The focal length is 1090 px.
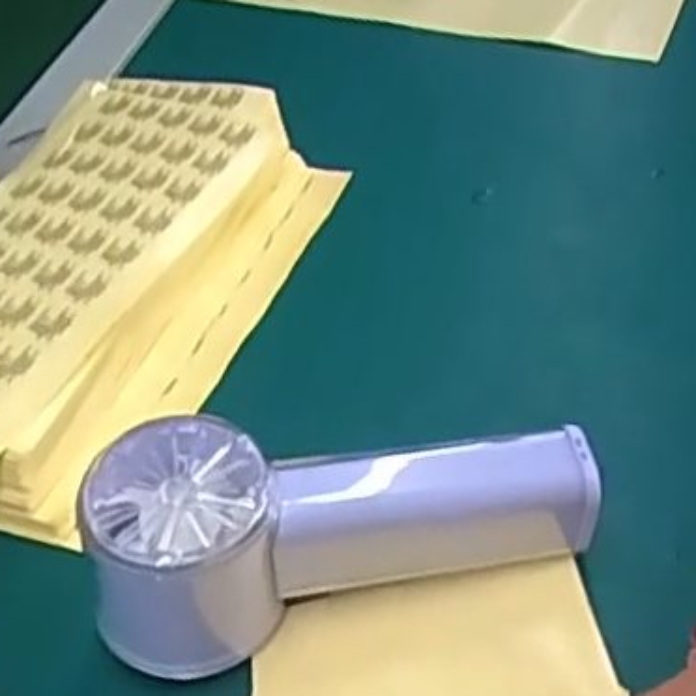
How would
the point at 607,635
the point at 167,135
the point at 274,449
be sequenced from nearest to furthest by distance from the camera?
the point at 607,635 < the point at 274,449 < the point at 167,135

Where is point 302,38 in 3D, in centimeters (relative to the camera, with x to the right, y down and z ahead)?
(-2.7, -17.9, 62.3)

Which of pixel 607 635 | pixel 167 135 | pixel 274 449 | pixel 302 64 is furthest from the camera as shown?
pixel 302 64

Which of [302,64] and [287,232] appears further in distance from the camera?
[302,64]

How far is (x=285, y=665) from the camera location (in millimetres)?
336

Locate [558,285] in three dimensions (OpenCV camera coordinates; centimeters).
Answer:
(8.8, -2.6, 45.2)

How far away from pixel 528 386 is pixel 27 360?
0.602ft

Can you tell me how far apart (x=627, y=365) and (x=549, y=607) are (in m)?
0.117

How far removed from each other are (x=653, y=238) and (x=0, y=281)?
10.85 inches

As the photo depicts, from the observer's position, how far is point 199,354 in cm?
44.1

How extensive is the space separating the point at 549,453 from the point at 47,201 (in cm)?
24.8

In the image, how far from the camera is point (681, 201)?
1.618ft

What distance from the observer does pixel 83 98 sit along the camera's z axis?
1.741 feet

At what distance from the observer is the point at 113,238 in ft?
1.456

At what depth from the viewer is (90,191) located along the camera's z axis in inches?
18.38

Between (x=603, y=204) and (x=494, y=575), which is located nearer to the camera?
(x=494, y=575)

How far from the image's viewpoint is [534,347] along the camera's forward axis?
0.427 metres

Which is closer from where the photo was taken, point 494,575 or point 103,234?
point 494,575

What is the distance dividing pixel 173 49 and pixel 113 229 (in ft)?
0.822

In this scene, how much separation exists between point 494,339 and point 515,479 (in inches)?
4.08

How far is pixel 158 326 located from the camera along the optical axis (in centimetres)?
43.1

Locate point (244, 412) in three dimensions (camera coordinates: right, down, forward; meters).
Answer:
(-0.040, 0.025, 0.432)

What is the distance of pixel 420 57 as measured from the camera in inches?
23.43
